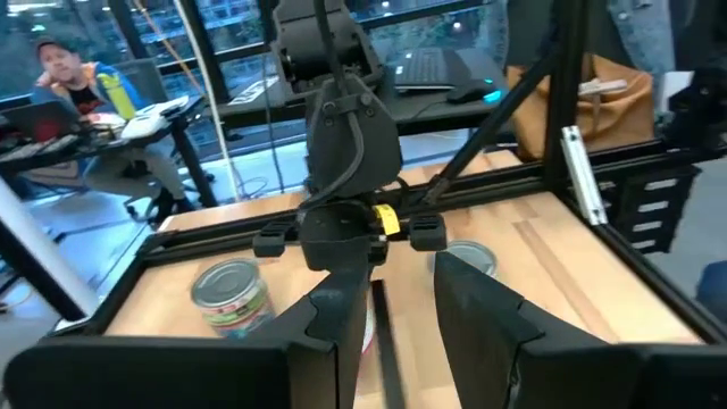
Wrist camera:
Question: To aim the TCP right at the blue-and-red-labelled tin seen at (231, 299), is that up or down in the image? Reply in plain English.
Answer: The gripper, to aim squarely at the blue-and-red-labelled tin, must move in the image down.

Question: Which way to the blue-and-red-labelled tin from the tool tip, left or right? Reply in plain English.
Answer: With the gripper as reference, the blue-and-red-labelled tin sits to the left.

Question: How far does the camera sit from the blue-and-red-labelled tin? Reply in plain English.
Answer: Seen from the camera, the blue-and-red-labelled tin lies at a depth of 0.428 meters.

